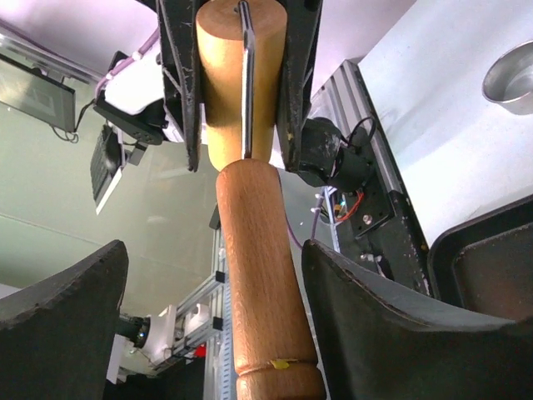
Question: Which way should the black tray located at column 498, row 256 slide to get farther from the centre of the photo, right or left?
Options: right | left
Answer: right

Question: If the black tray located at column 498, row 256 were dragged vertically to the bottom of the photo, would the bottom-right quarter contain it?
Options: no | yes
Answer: yes

